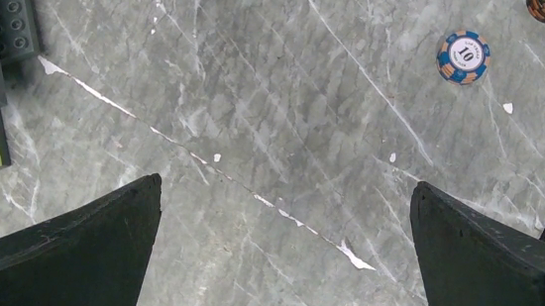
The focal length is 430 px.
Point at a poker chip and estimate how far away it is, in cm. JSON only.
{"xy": [465, 50], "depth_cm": 34.9}
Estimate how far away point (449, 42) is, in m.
0.35
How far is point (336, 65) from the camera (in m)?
0.36
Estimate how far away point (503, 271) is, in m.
0.08
